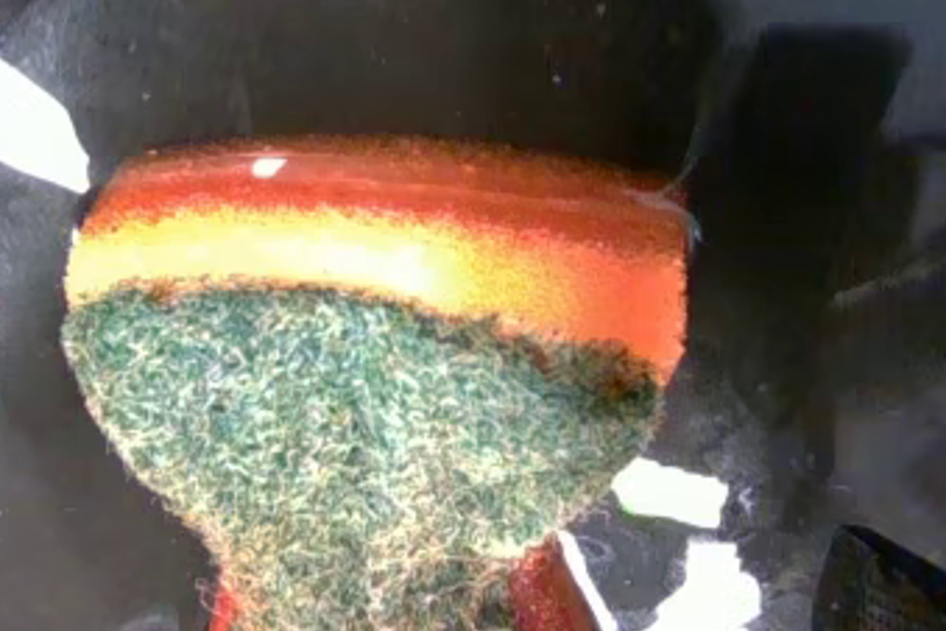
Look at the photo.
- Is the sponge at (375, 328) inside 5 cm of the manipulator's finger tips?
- Yes.
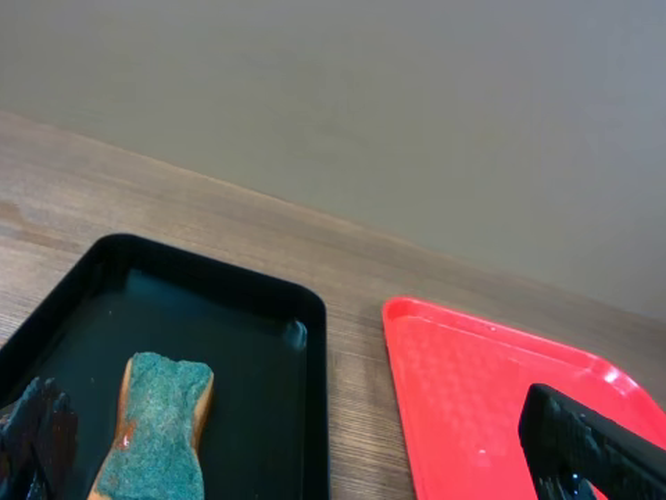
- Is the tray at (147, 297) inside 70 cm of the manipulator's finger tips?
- Yes.
